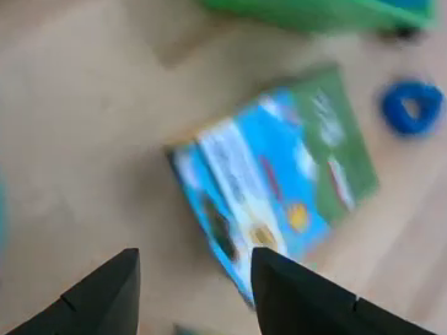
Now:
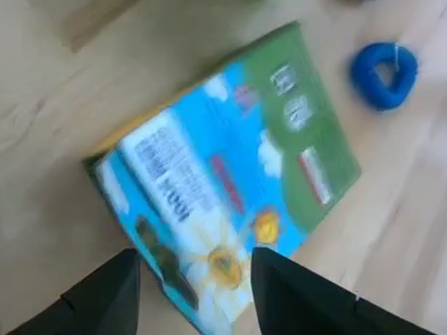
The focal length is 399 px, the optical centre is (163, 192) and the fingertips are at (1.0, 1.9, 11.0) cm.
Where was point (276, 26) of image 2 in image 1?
[321, 66]
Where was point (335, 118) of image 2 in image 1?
[362, 140]
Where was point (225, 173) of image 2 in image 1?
[270, 170]
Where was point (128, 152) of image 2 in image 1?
[202, 145]
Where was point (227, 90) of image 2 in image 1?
[278, 109]
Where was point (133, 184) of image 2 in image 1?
[204, 169]
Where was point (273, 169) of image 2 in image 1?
[307, 173]
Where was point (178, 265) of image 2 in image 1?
[229, 231]
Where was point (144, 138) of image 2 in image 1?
[215, 136]
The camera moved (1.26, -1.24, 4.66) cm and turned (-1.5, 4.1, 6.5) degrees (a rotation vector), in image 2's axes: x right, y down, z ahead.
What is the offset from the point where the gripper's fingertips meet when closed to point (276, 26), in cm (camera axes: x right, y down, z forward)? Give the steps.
Same point in image 1: (321, 66)
Lens distortion: small, but the shift is too small to rely on once the turn is undone
Depth ≈ 18.9 cm
Right of the camera = (x − centre x) × depth ÷ focal length = (276 − 163) × 18.9 ÷ 399 = 5.4 cm
Down from the camera = (y − centre y) × depth ÷ focal length = (26 − 192) × 18.9 ÷ 399 = -7.9 cm
Offset = (right, down, depth) − fingertips = (5.4, -7.9, 18.9) − (1.0, 1.9, 11.0) = (4.4, -9.8, 7.9) cm
Between the fingers? no
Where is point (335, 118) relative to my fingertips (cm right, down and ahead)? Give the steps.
Same point in image 1: (362, 140)
Lens distortion: small
With the camera's turn undone = (362, 140) rotated by (1.5, -4.1, -6.5) degrees = (321, 111)
Parallax in x = 321 − 335 = -14 px
Pixels from centre = 321 − 163 = 158 px
Depth = (focal length × move right − pixels from centre × move ahead) ÷ parallax = (399 × 1.26 − 158 × 4.66) ÷ (-14) = (502.74 − 736.28) ÷ (-14) = -233.54 ÷ (-14) = 16.7 cm
Right of the camera = (x − centre x) × depth ÷ focal length = (335 − 163) × 16.7 ÷ 399 = 7.2 cm
Down from the camera = (y − centre y) × depth ÷ focal length = (118 − 192) × 16.7 ÷ 399 = -3.1 cm
Offset = (right, down, depth) − fingertips = (7.2, -3.1, 16.7) − (1.0, 1.9, 11.0) = (6.2, -5.0, 5.7) cm
Between the fingers? no
